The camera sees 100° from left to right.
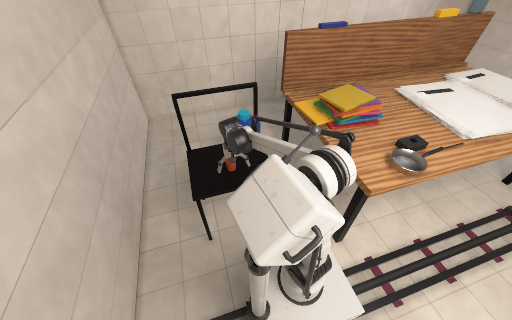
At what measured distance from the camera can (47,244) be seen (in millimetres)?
812

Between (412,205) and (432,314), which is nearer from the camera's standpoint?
(432,314)

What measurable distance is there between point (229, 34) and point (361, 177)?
2208mm

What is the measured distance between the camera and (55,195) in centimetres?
90.9

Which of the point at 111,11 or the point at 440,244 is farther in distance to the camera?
the point at 111,11

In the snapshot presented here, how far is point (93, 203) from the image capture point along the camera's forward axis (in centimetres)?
117.4

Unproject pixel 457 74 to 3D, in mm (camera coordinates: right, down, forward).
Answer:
(1896, -804, 2040)

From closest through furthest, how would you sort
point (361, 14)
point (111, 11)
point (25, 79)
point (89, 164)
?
point (25, 79) → point (89, 164) → point (111, 11) → point (361, 14)

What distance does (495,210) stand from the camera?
1.869 m

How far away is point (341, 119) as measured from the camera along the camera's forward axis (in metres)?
1.425

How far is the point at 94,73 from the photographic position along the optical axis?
1.554 meters

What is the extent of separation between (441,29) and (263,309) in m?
2.596

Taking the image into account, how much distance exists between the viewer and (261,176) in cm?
37.2

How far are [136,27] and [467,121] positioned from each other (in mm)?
2955

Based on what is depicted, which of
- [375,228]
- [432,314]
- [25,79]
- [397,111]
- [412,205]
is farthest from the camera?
[412,205]

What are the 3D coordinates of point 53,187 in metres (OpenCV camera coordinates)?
(-0.848, 0.115, 0.908)

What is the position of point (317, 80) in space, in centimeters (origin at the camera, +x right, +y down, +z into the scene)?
(53.3, -68.8, 187.8)

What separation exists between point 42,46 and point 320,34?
1658 millimetres

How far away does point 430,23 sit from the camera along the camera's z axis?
1.839 m

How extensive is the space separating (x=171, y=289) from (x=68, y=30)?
5.773ft

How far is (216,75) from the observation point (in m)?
2.763

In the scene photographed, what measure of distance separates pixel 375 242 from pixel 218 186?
1290 millimetres

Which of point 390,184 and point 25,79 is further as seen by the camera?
point 390,184
